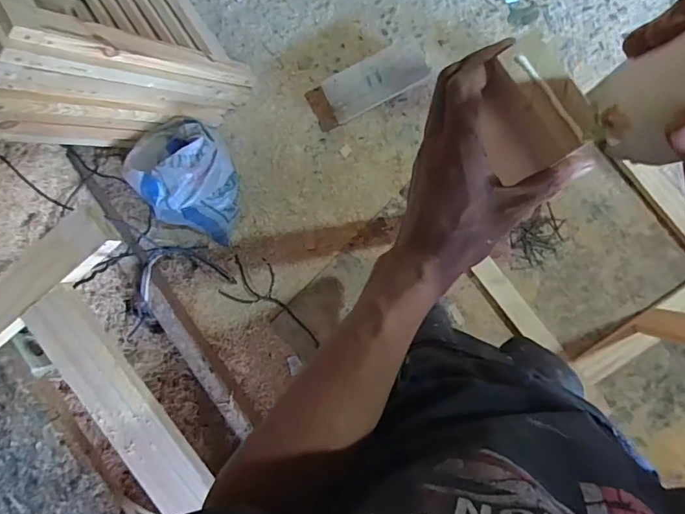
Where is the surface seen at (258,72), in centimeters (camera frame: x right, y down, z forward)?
(-25.6, -55.7, 139.7)

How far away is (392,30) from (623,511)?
1373mm

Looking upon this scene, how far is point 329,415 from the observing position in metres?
0.344

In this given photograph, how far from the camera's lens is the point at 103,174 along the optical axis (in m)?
1.366

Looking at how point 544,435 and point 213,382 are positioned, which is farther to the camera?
point 213,382

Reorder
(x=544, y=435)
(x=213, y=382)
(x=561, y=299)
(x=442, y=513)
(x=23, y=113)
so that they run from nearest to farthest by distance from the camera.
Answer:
(x=442, y=513) < (x=544, y=435) < (x=23, y=113) < (x=213, y=382) < (x=561, y=299)

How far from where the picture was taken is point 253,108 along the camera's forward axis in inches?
55.51

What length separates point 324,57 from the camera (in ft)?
4.601

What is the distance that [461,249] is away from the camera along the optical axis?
0.322m

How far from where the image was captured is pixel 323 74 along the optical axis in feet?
4.603

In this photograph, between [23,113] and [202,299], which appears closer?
[23,113]

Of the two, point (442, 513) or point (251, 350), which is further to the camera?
point (251, 350)

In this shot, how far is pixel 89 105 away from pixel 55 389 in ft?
2.047

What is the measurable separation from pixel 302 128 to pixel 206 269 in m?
0.523

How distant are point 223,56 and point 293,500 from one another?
4.247 ft

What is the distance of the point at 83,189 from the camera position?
124.8 centimetres

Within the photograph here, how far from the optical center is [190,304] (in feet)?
4.606

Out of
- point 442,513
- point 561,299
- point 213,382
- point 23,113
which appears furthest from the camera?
point 561,299

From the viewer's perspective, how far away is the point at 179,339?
3.960 feet

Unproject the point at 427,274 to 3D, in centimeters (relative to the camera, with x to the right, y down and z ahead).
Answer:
(6.0, 1.2, 33.1)

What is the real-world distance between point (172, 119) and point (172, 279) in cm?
47.2

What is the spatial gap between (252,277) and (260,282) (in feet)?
0.105

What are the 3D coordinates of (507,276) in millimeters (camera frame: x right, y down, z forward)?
(464, 55, 1333)
